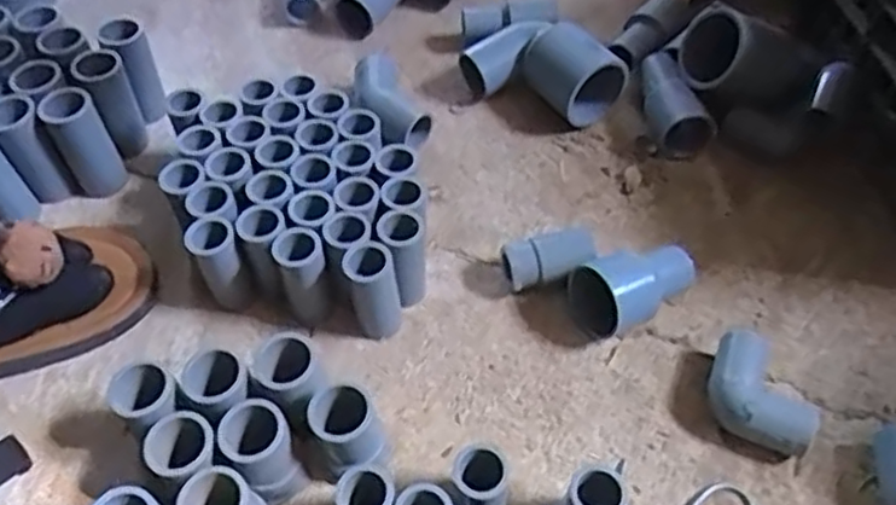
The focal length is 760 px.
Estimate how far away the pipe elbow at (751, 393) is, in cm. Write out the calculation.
Endpoints: (719, 344), (803, 454)
Physical size ~ 7.8 cm
Size in pixels = sqrt((803 - 719)**2 + (454 - 344)**2) = 138 px
Depth = focal length * physical size / size in pixels = 760 * 7.8 / 138 = 43.0 cm
